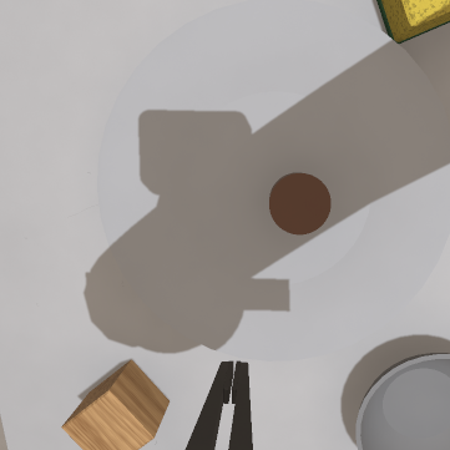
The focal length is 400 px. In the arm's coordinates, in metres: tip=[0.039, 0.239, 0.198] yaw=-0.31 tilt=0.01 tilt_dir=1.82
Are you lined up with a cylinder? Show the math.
Cylinder: pixel (299, 203)
Where the gripper would land: (251, 275)
Gap right in the picture ≈ 0.027 m
Gap up in the picture ≈ 0.050 m
Picture right, in the arm's axes = (cos(yaw), sin(yaw)) = (cos(-0.31), sin(-0.31)) = (0.952, -0.305)
Picture up, in the arm's axes = (-sin(yaw), cos(yaw)) = (0.305, 0.952)
Move = gap right × picture right + gap up × picture up = 0.027 × (0.952, -0.305) + 0.050 × (0.305, 0.952) = (0.041, 0.039) m
Target = tip + move = (0.039, 0.239) + (0.041, 0.039) = (0.080, 0.278) m
Distance to move = √(0.041² + 0.039²) = 0.057 m
Lined up (within 0.02 m)? 0.057 ≥ 0.02, so no
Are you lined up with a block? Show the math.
Block: pixel (117, 416)
Where the gripper would land: (251, 275)
Gap right in the picture ≈ -0.077 m
Gap up in the picture ≈ -0.079 m
Picture right, in the arm's axes = (cos(yaw), sin(yaw)) = (cos(-0.31), sin(-0.31)) = (0.952, -0.305)
Picture up, in the arm's axes = (-sin(yaw), cos(yaw)) = (0.305, 0.952)
Move = gap right × picture right + gap up × picture up = -0.077 × (0.952, -0.305) + (-0.079) × (0.305, 0.952) = (-0.097, -0.052) m
Target = tip + move = (0.039, 0.239) + (-0.097, -0.052) = (-0.058, 0.187) m
Distance to move = √((-0.097)² + (-0.052)²) = 0.110 m
Lined up (within 0.02 m)? 0.110 ≥ 0.02, so no
